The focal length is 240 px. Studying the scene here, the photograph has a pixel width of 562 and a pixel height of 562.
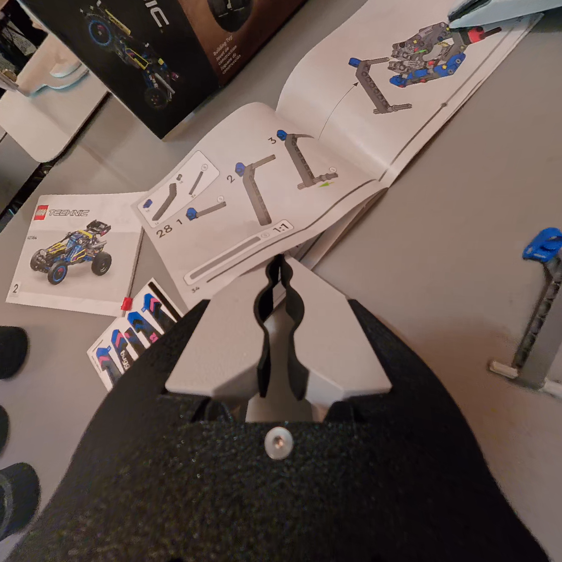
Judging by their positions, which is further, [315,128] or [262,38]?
[262,38]

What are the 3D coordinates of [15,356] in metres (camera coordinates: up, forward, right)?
(-0.062, 0.193, -0.217)

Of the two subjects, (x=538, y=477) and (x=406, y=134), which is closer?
(x=538, y=477)

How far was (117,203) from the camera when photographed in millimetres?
204

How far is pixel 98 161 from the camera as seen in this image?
22.5 centimetres

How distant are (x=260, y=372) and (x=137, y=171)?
221 millimetres

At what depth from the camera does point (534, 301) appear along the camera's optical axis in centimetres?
11.4

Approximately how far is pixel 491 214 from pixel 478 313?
0.178 feet

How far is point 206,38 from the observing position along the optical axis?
0.17 meters

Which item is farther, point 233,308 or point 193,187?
point 193,187

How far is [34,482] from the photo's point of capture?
169 mm

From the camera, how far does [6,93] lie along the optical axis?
0.951ft

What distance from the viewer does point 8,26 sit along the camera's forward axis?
3.807ft

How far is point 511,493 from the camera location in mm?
103

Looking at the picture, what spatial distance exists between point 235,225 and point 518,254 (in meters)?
0.16

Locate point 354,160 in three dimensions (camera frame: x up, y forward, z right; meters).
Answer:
(0.077, 0.151, 0.047)

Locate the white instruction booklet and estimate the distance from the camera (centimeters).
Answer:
(319,170), 14.5 centimeters

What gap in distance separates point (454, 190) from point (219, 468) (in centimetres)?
16.7
